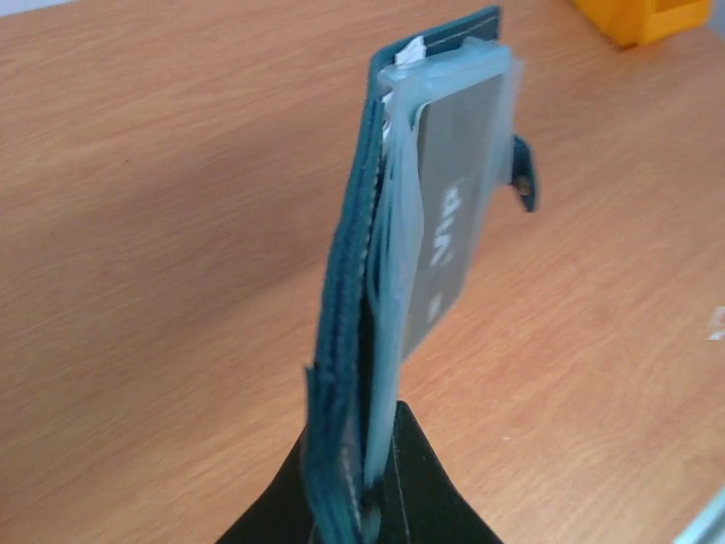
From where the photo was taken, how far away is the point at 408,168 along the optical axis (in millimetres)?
90

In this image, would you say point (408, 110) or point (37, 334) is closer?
point (408, 110)

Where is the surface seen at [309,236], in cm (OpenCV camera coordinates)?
(-4.1, -2.7, 37.0)

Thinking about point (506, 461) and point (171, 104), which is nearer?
point (506, 461)

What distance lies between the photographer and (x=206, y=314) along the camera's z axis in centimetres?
32.9

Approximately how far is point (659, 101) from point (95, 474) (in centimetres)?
65.0

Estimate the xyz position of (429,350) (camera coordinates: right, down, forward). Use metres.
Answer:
(0.054, 0.062, 0.338)

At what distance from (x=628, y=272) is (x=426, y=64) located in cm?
37.3

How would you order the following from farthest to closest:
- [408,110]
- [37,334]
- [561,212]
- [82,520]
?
[561,212], [37,334], [82,520], [408,110]

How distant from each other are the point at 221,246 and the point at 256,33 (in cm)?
26.5

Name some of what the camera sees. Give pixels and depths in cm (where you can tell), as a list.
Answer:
- card holder (346,295)
- grey credit card (453,193): 13.0 cm

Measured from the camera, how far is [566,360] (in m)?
0.348

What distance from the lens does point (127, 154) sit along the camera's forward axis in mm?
385

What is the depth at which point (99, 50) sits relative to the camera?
1.431 ft

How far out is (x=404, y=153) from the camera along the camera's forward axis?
88mm

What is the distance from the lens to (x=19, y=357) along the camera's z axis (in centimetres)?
29.9

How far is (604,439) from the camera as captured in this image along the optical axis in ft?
1.061

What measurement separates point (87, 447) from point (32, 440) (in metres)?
0.034
